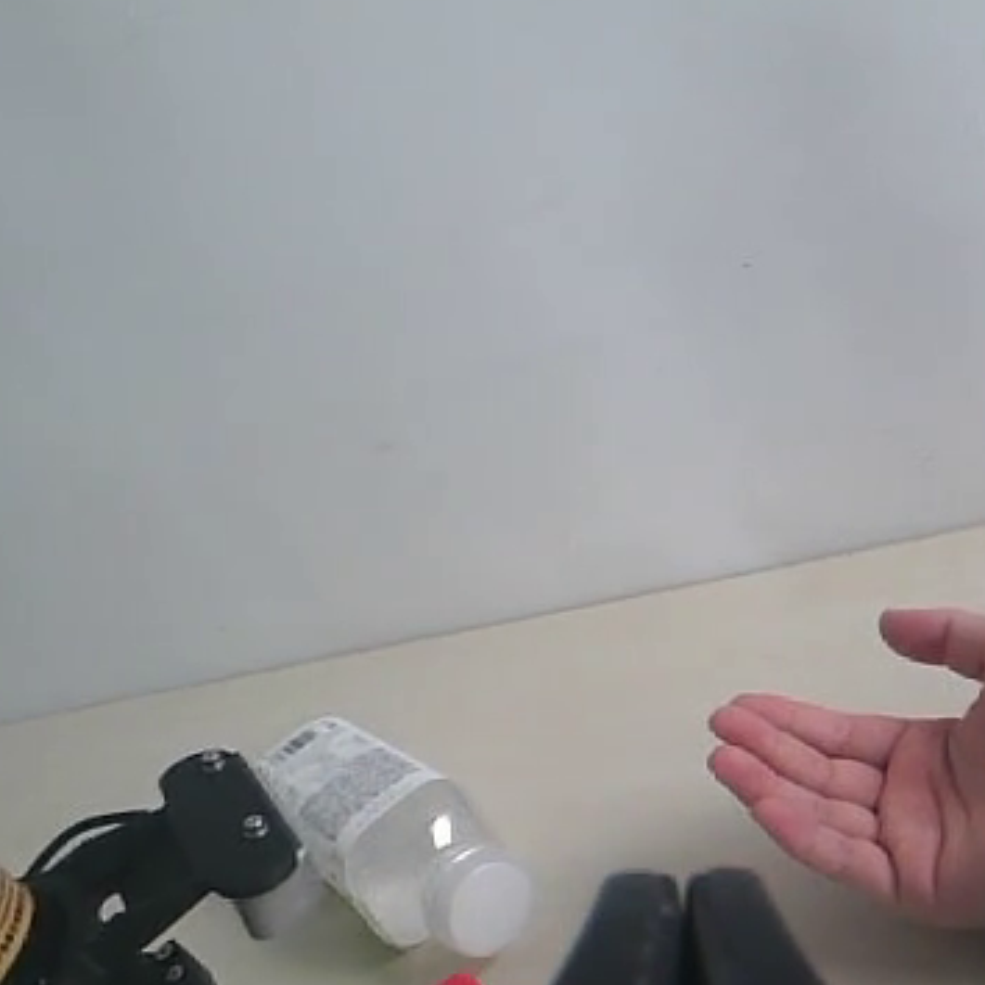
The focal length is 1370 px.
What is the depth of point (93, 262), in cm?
73.0
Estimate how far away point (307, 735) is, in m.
0.650
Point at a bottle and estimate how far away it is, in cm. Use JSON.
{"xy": [388, 827], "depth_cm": 55.8}
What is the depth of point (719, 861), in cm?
55.5
